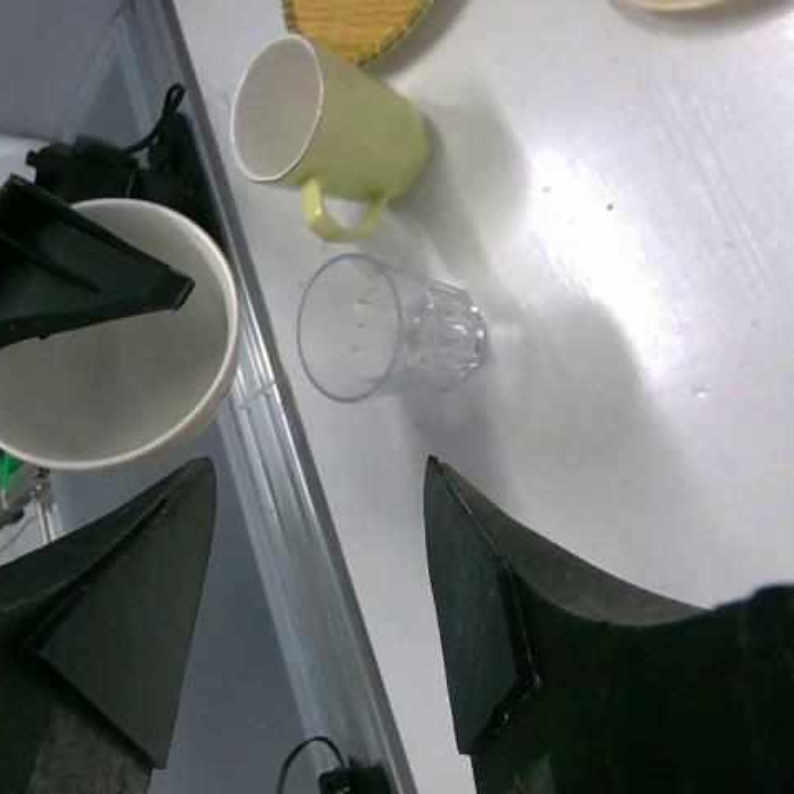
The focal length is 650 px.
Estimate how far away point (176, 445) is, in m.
0.26
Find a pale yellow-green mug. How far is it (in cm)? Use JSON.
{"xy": [321, 131], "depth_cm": 35.2}
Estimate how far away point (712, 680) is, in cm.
3.8
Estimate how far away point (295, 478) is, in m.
0.53
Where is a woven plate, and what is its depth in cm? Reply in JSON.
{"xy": [358, 32], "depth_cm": 45.8}
